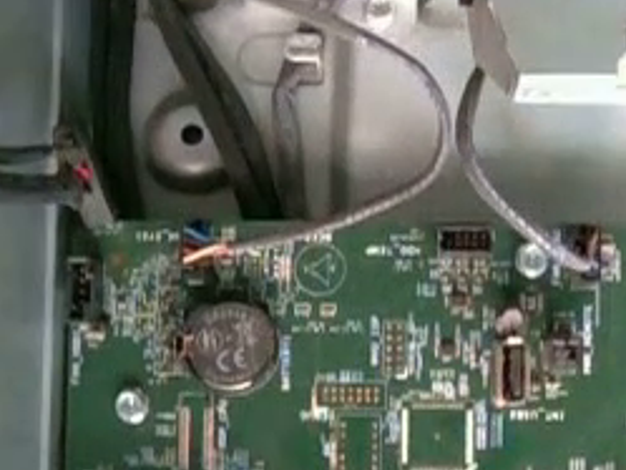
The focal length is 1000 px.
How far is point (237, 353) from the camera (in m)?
0.23
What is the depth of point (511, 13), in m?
0.16
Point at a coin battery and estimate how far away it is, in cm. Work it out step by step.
Pixel: (230, 343)
Endpoints: (217, 300), (246, 393)
Span in pixels = √((246 - 217)² + (393 - 300)²) = 97 px
Actual span ≈ 2.3 cm
Distance = focal length × actual span / span in pixels = 1000 × 2.3 / 97 = 23.7 cm
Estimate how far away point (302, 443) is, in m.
0.24
